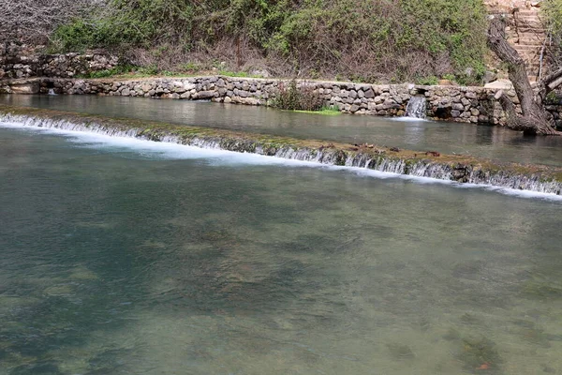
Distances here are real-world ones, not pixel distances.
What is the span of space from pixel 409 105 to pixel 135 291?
519 inches

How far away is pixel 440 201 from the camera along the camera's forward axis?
843cm

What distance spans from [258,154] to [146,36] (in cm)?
1318

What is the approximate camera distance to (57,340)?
14.2 feet

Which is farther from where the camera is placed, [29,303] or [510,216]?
[510,216]

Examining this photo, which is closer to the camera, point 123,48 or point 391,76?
point 391,76

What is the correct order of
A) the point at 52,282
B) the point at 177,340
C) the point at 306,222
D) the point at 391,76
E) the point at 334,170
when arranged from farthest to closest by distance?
the point at 391,76, the point at 334,170, the point at 306,222, the point at 52,282, the point at 177,340

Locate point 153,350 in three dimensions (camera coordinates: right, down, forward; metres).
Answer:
(-0.77, 0.97, 4.25)

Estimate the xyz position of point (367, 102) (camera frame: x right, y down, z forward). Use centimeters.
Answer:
(218, -214, 1789)

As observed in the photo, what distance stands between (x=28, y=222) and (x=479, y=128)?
35.6ft

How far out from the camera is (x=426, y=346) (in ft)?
14.4

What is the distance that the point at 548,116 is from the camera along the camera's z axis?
15.2 metres

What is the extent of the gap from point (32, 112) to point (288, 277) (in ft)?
33.7

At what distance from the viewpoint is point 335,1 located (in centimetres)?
2075

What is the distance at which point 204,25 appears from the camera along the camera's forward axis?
22703mm

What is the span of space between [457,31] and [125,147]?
11754 mm

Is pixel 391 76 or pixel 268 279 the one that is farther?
pixel 391 76

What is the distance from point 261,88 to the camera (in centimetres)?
1920

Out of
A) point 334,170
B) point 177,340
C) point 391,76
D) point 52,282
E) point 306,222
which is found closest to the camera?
point 177,340

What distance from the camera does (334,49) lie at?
2038 centimetres

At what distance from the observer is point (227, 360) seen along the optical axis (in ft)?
13.7

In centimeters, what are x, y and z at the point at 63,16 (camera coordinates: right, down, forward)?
(-695, -546, 2266)

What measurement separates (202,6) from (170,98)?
4.05 metres
